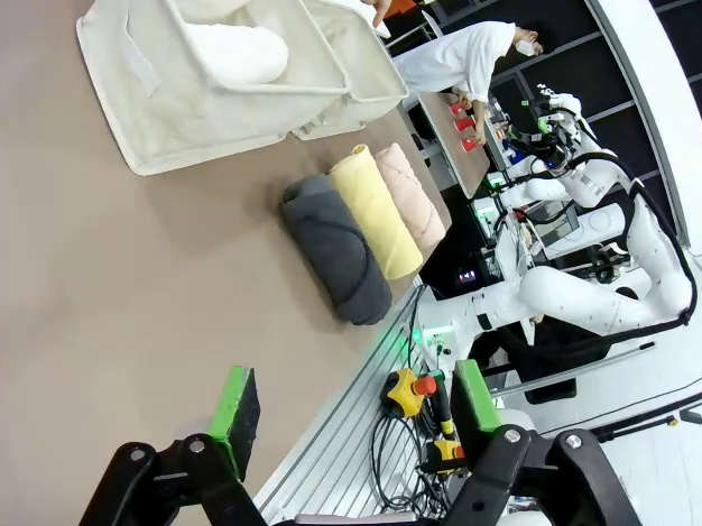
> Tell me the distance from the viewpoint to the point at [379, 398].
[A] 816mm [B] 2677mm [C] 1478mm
[A] 816mm
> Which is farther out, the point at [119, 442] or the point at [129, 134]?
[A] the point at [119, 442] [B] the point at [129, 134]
[B] the point at [129, 134]
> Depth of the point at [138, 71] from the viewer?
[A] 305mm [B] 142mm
[A] 305mm
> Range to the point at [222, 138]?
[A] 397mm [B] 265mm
[A] 397mm
